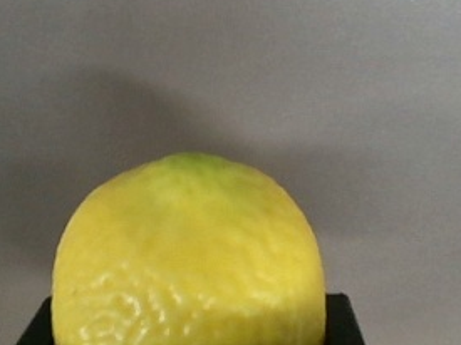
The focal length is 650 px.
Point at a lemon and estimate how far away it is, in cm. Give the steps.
Location: (190, 315)
Endpoints: (52, 318), (324, 318)
Span in the image = 324 - 52 = 272 px
Physical span ≈ 5.5 cm
Distance = focal length · physical span / span in the image = 650 · 5.5 / 272 = 13.1 cm
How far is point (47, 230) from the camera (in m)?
0.228
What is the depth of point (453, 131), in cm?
21.5
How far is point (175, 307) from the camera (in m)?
0.121
